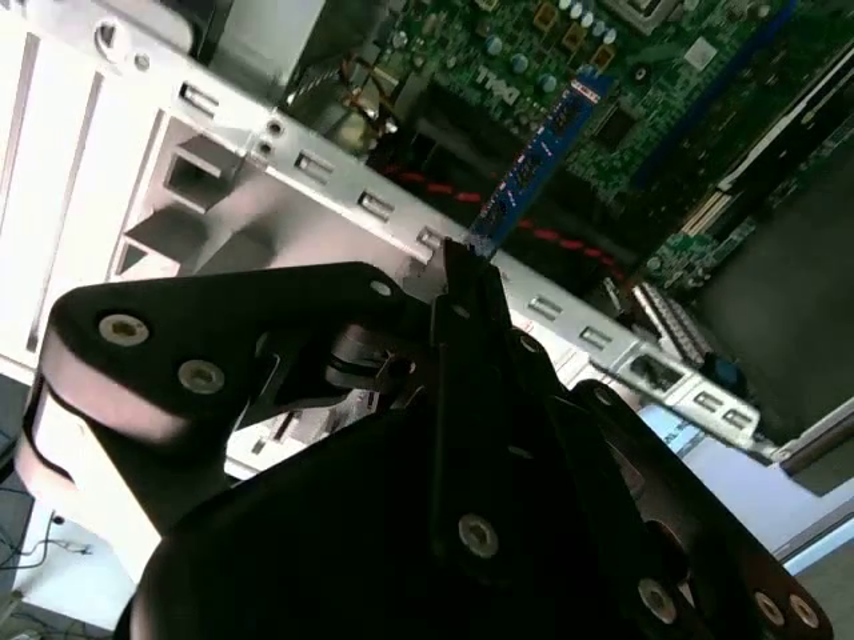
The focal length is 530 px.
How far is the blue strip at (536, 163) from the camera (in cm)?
14.4
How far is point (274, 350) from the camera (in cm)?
9.5
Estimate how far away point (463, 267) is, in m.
0.14
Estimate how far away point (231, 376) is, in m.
0.08
